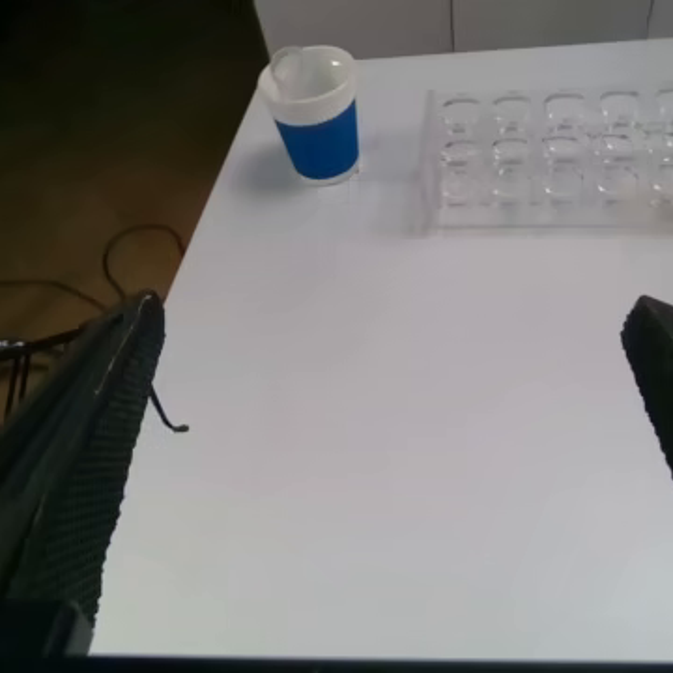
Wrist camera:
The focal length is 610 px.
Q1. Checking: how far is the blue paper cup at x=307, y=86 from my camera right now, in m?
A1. Approximately 0.481 metres

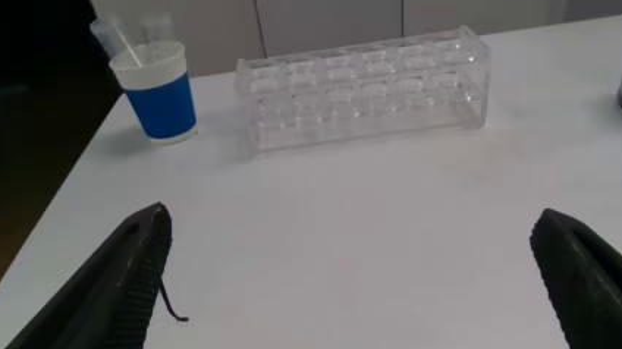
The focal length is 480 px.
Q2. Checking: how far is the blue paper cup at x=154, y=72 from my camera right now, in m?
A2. Approximately 0.472 metres

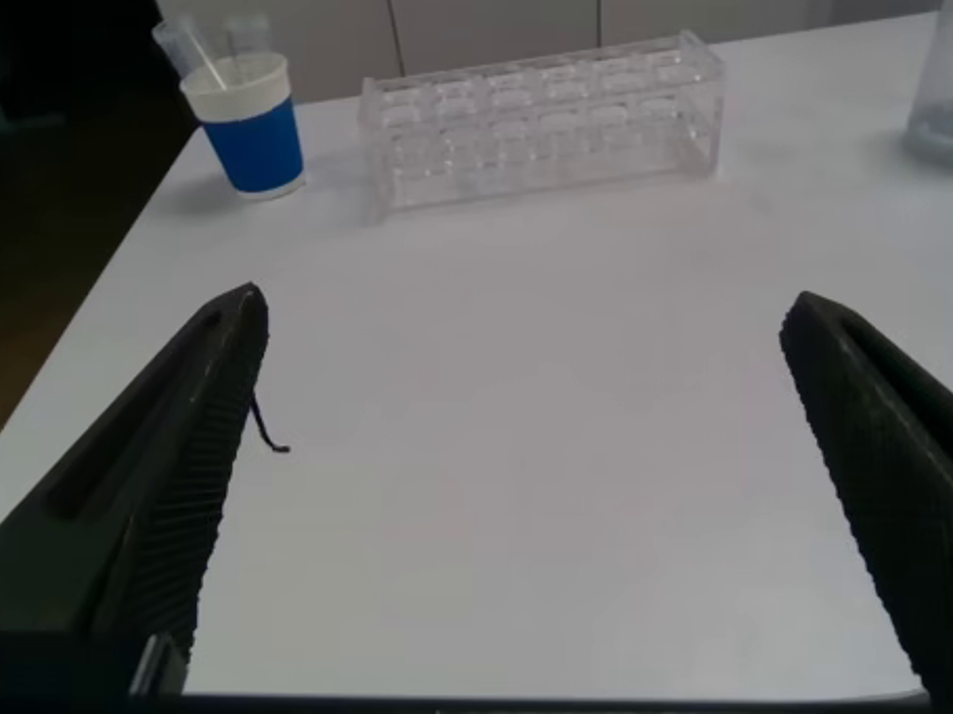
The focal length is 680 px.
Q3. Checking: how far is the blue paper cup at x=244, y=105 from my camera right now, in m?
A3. Approximately 0.474 metres

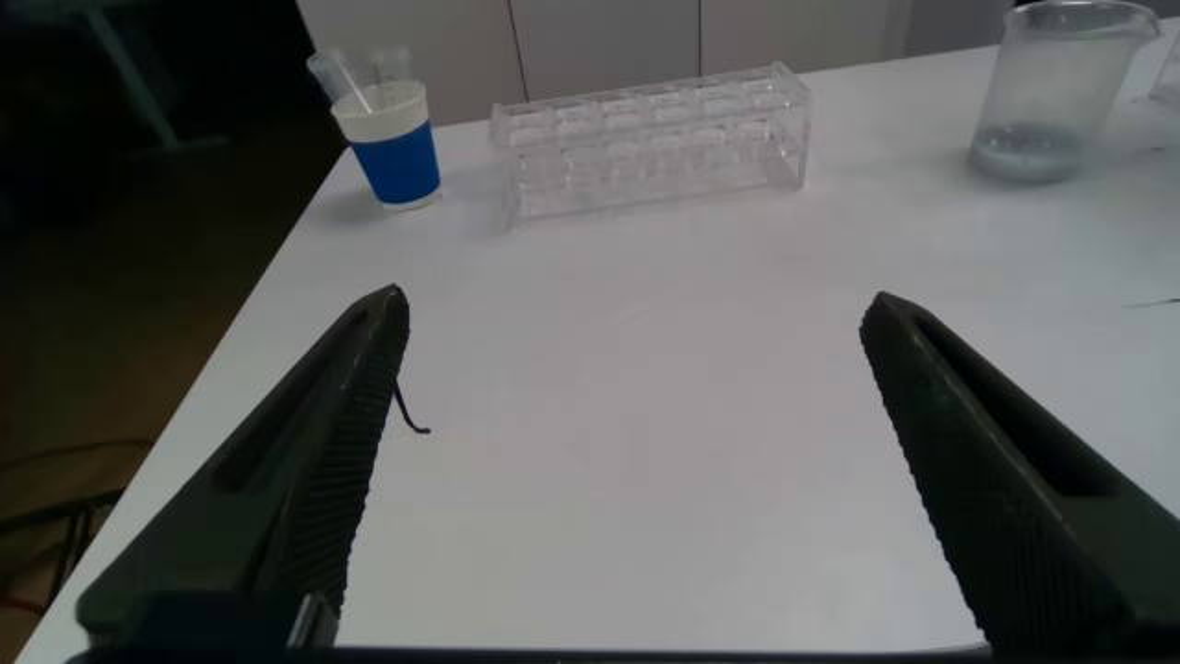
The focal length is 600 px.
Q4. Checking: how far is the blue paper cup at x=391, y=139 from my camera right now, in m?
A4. Approximately 0.480 metres

